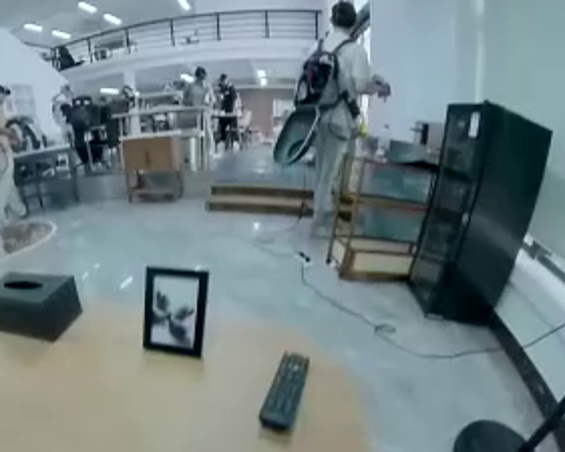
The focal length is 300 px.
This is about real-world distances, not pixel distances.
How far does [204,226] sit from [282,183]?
1259mm

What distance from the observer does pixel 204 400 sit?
1.296 feet

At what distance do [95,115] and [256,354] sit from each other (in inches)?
187.17

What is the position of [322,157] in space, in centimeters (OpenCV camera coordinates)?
(32.7, -54.3, 265.5)

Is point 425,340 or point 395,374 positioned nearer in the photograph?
point 395,374

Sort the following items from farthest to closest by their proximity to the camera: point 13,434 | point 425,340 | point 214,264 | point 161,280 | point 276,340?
point 214,264 > point 425,340 > point 276,340 > point 161,280 > point 13,434

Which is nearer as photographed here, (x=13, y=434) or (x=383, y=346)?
(x=13, y=434)

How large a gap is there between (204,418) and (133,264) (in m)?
1.704

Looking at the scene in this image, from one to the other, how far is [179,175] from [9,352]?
11.318 feet

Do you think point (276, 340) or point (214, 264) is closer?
point (276, 340)

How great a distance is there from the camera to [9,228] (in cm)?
117.9

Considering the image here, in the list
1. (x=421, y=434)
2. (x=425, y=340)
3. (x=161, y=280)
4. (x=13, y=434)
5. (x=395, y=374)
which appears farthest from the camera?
(x=425, y=340)

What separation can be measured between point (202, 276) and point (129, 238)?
2.114 metres

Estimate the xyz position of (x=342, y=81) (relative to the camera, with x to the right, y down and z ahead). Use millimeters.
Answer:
(474, -1041, 2368)

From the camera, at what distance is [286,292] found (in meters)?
1.708

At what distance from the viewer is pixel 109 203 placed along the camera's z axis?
11.164 feet

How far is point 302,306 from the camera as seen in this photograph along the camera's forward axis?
159.6cm

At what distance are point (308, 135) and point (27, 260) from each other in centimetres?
219.0

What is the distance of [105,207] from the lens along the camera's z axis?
10.505ft

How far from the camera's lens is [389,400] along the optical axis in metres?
1.069

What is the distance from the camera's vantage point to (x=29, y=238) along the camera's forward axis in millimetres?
1201

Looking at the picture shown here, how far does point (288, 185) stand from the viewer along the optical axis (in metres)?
3.602

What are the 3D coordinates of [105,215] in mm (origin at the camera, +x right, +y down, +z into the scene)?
(-1806, -201, 2887)
